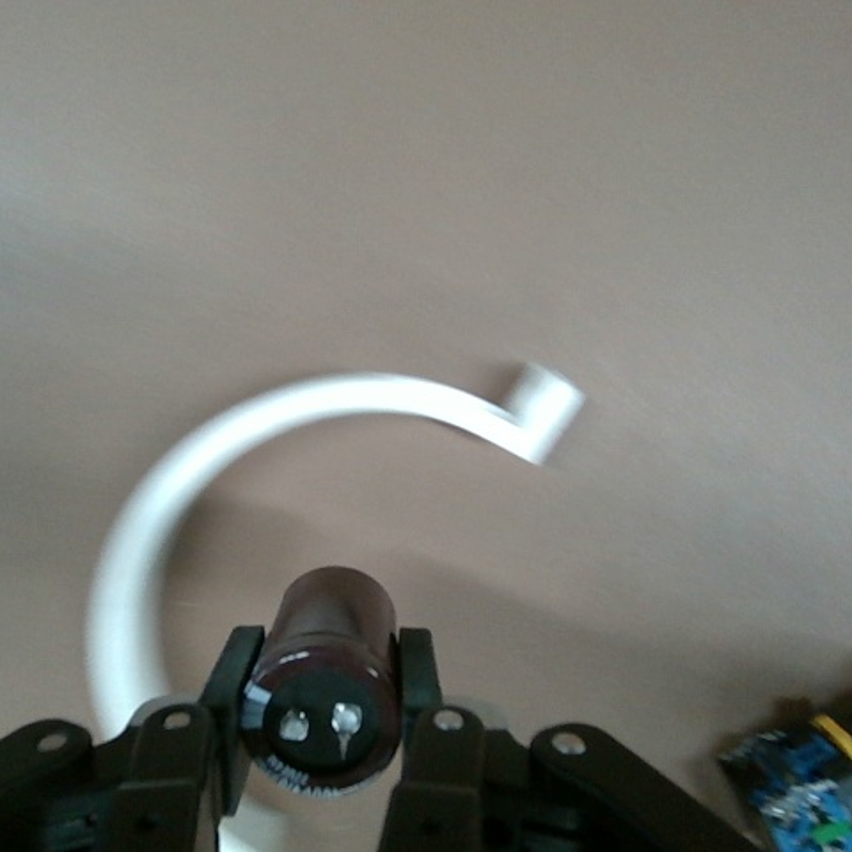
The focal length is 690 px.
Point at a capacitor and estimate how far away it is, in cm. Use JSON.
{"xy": [325, 684], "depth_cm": 12.6}
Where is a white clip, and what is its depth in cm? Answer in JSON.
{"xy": [144, 515], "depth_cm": 20.3}
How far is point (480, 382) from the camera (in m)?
0.218
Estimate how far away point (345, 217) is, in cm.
21.1
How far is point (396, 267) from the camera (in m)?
0.213
